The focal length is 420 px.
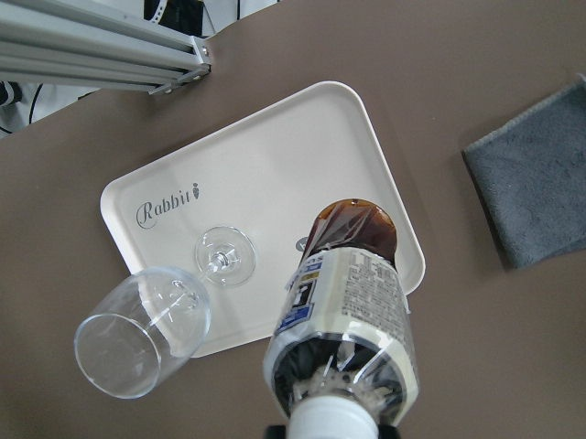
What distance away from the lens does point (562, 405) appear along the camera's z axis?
425mm

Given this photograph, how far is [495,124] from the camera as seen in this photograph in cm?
37.7

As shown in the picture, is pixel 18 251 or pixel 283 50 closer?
pixel 283 50

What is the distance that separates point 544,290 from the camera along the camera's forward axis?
40.3 centimetres

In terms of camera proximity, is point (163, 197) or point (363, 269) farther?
point (163, 197)

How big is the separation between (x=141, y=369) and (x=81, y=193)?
11.01 inches

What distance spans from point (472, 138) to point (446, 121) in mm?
28

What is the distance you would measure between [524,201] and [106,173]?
0.426 metres

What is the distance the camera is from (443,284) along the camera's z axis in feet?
1.384

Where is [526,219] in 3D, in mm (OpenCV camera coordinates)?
(209, 1, 379)

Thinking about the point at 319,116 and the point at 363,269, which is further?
the point at 319,116

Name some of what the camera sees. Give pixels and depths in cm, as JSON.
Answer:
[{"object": "plate", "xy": [275, 165], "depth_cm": 42.8}]

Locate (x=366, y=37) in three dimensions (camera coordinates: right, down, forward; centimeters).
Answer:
(6.6, -16.3, 38.3)

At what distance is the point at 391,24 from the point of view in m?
0.376

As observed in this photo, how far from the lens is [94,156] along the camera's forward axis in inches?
18.47

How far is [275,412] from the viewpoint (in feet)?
1.639

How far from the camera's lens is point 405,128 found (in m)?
0.394

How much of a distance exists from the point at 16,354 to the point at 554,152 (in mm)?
674
